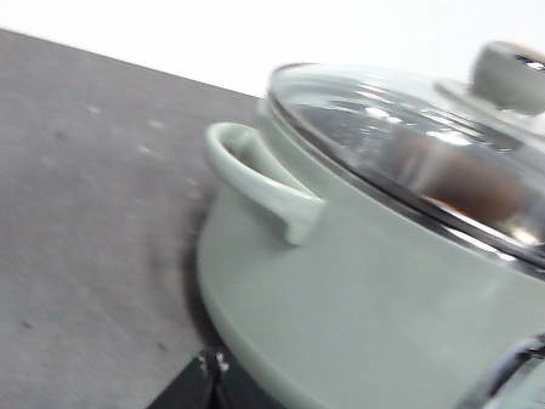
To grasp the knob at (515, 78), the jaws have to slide right.
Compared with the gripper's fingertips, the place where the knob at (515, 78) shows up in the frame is higher.
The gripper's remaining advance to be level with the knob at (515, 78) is 16.0cm.
